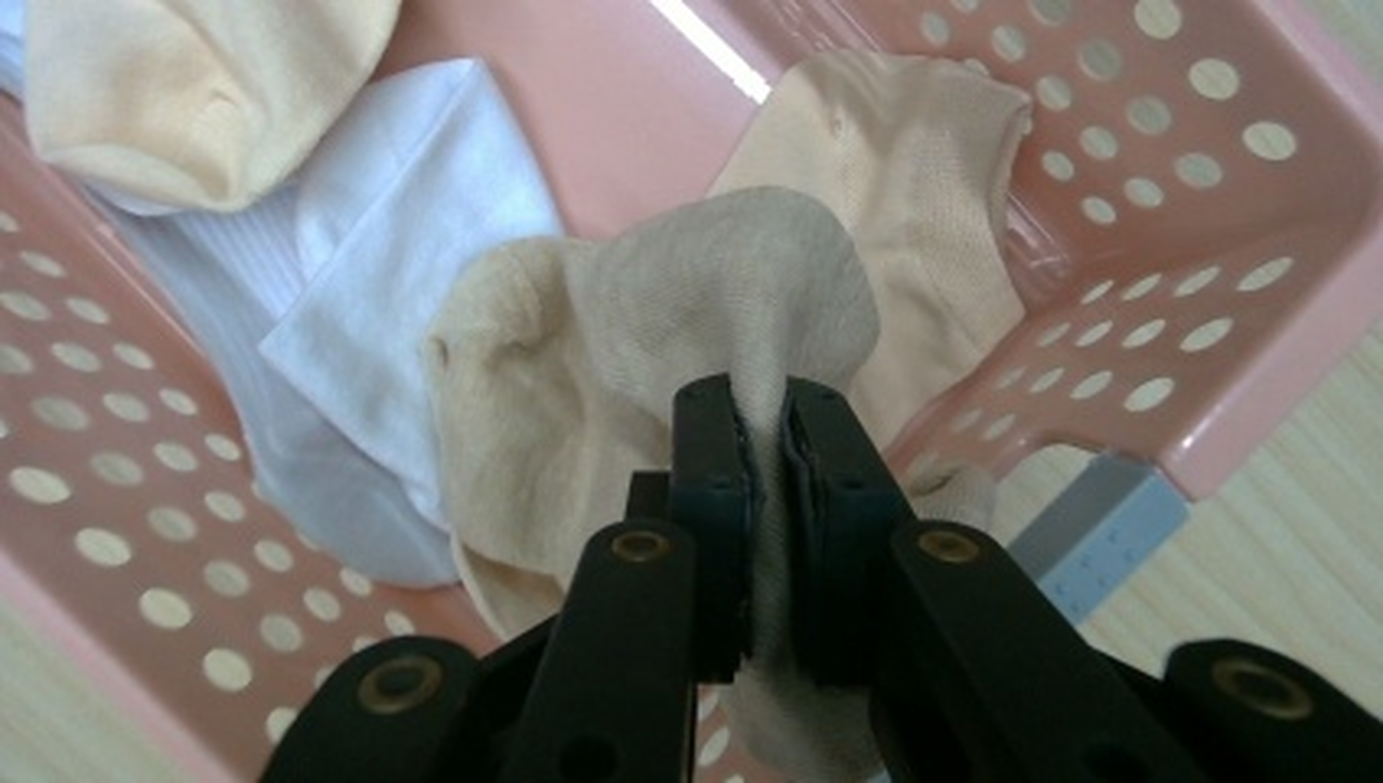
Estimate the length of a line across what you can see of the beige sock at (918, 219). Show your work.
Real size ≈ 8.9 cm
Edge pixels: (812, 56), (997, 340)
Apparent size = √((997 − 812)² + (340 − 56)²) = 339 px
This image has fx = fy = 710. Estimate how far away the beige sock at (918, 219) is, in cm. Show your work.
Depth = focal length × real size / apparent size = 710 × 8.9 / 339 = 18.6 cm
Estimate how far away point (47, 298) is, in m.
0.158
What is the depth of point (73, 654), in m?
0.109
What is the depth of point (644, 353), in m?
0.131
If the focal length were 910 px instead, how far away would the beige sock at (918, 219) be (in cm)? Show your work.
Depth = focal length × real size / apparent size = 910 × 8.9 / 339 = 23.9 cm
